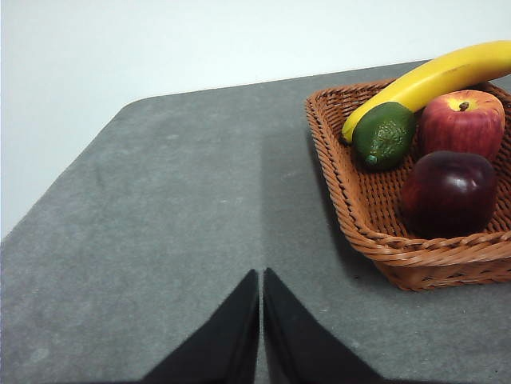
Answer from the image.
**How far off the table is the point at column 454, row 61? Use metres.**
0.090 m

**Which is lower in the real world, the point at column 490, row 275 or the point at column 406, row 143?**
The point at column 490, row 275

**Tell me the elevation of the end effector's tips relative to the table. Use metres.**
0.117 m

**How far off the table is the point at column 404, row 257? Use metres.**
0.057 m

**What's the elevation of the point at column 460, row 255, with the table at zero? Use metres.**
0.058 m

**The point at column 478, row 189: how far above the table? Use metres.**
0.063 m

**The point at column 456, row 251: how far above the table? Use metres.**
0.059 m

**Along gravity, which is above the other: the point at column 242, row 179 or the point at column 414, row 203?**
The point at column 414, row 203

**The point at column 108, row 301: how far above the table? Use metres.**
0.000 m

